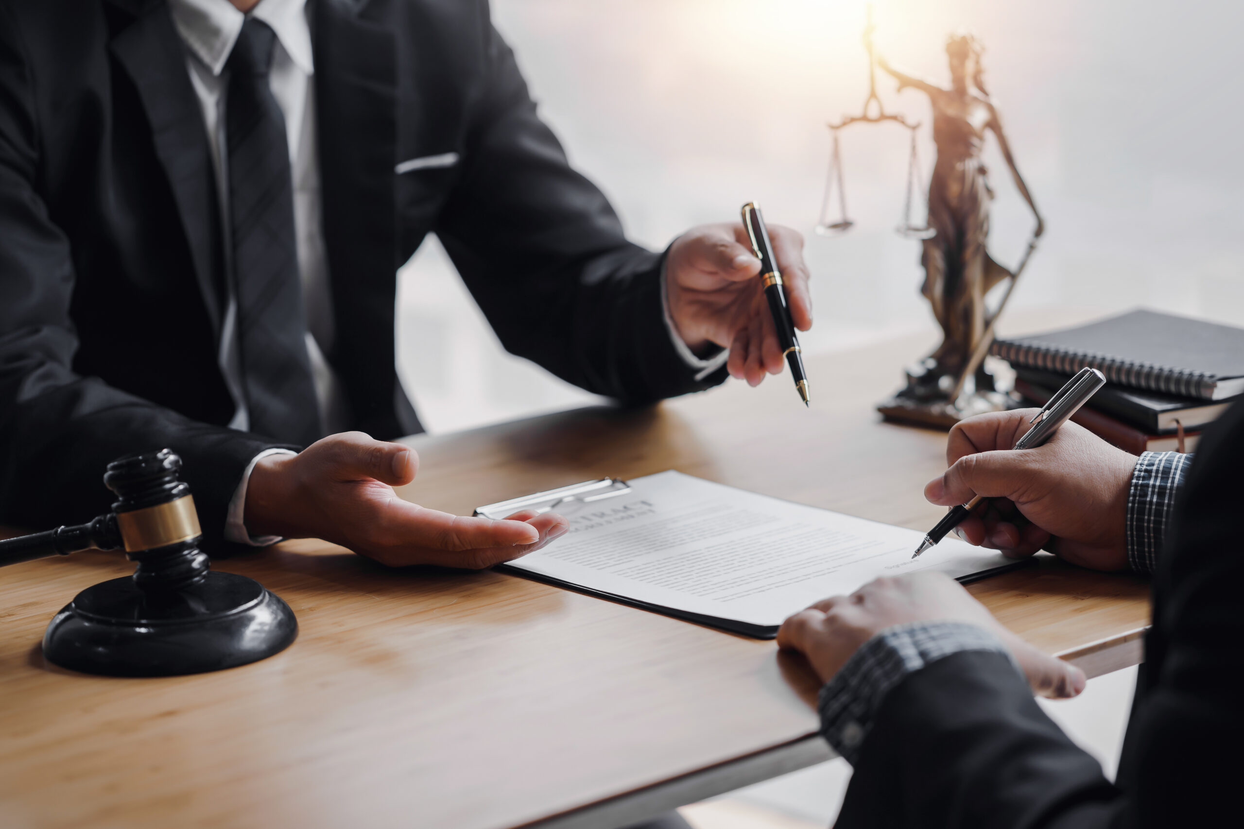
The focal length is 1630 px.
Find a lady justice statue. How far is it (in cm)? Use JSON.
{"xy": [960, 247], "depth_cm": 111.8}
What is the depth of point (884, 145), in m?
1.62
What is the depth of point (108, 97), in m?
1.08
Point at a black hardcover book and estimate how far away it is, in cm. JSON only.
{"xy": [1137, 404], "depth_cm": 96.7}
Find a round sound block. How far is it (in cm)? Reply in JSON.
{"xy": [168, 627], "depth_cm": 74.7}
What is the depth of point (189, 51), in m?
1.11
